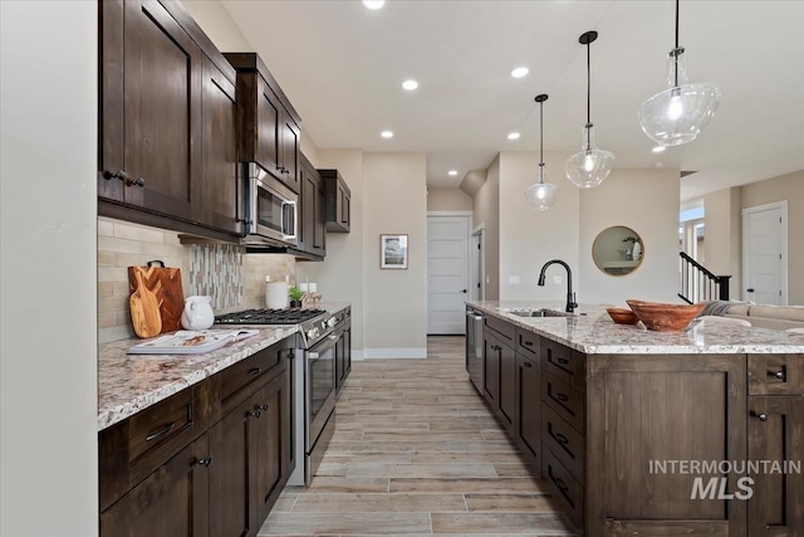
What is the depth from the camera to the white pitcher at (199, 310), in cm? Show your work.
Opposite edges: (197, 295), (197, 330)
Physical size across the line of sight ~ 18.4 cm
Size in the image = 330 - 295 = 35 px
Focal length ~ 360 px
Distance from the camera = focal length * physical size / size in the image = 360 * 18.4 / 35 = 189.3 cm
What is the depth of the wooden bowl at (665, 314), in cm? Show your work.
Opposite edges: (626, 302), (704, 306)
Physical size across the line of sight ~ 38.8 cm
Size in the image = sqrt((704 - 626)**2 + (306 - 302)**2) = 78 px
Distance from the camera = focal length * physical size / size in the image = 360 * 38.8 / 78 = 179.1 cm
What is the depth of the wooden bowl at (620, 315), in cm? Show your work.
Opposite edges: (607, 314), (637, 317)
Physical size across the line of sight ~ 16.9 cm
Size in the image = sqrt((637 - 607)**2 + (317 - 314)**2) = 30 px
Distance from the camera = focal length * physical size / size in the image = 360 * 16.9 / 30 = 202.8 cm
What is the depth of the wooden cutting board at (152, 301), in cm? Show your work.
Opposite edges: (152, 262), (152, 337)
Physical size across the line of sight ~ 38.2 cm
Size in the image = 337 - 262 = 75 px
Distance from the camera = focal length * physical size / size in the image = 360 * 38.2 / 75 = 183.4 cm
